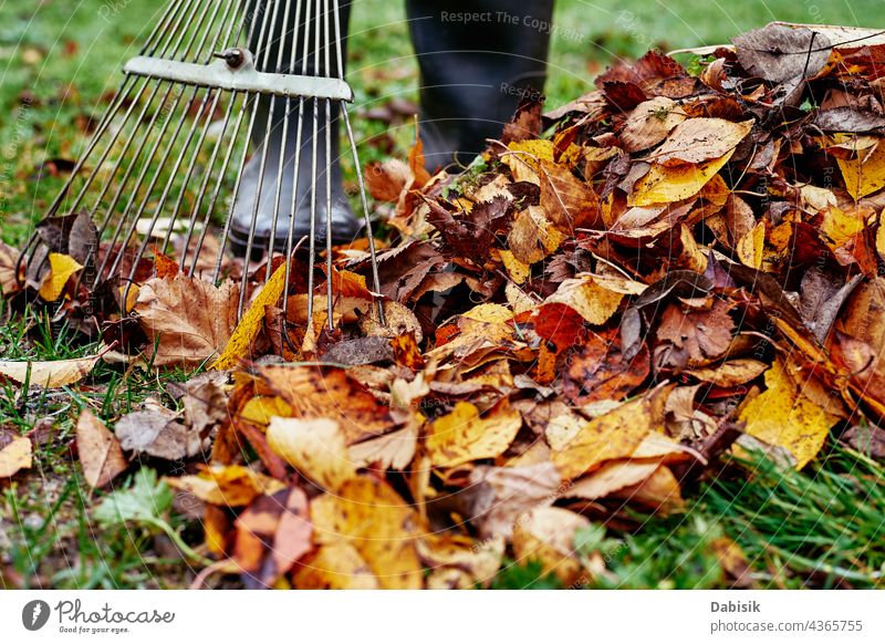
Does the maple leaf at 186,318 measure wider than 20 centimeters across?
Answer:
No
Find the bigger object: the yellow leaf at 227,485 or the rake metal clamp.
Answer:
rake metal clamp
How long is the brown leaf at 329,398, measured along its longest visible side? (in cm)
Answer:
10.2
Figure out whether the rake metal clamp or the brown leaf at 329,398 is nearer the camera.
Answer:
brown leaf
